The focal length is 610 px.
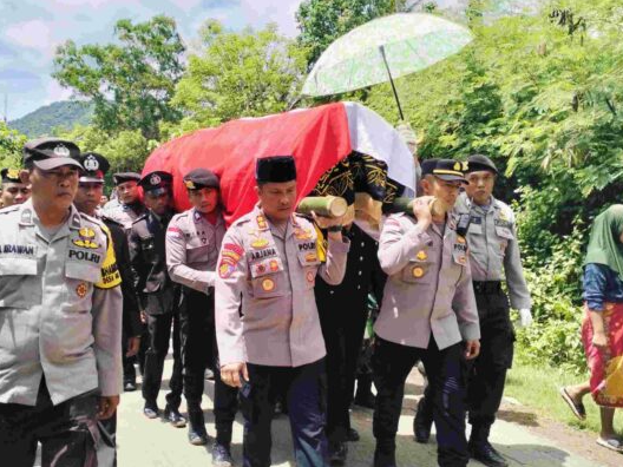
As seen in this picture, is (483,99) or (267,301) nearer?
(267,301)

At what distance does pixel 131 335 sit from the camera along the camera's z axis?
3630 millimetres

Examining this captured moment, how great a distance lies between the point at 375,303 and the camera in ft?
15.2

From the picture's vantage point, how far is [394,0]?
19.9m

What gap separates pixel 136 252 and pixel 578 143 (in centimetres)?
498

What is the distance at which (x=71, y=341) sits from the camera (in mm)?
2355

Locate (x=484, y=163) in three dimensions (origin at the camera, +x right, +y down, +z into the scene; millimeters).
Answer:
(1141, -465, 4112)

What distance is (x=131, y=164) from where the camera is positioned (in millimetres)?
28412

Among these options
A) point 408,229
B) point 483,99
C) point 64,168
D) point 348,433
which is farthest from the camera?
point 483,99

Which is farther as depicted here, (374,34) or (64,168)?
(374,34)

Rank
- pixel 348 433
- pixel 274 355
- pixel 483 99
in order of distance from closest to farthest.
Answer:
pixel 274 355 < pixel 348 433 < pixel 483 99

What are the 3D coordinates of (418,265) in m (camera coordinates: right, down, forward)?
(0.61, 0.19, 3.55)

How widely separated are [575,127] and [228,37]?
1553cm

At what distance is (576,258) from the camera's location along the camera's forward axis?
7.90 meters

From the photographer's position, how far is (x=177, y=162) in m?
5.05

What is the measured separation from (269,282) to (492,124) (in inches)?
310

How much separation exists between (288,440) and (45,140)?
8.88 ft

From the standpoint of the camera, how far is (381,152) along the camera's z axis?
151 inches

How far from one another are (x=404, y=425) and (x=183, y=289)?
198 centimetres

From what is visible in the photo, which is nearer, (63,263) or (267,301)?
(63,263)

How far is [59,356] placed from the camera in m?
2.32

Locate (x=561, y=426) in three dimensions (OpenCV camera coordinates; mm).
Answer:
(1999, 1550, 5024)

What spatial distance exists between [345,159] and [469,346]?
137cm
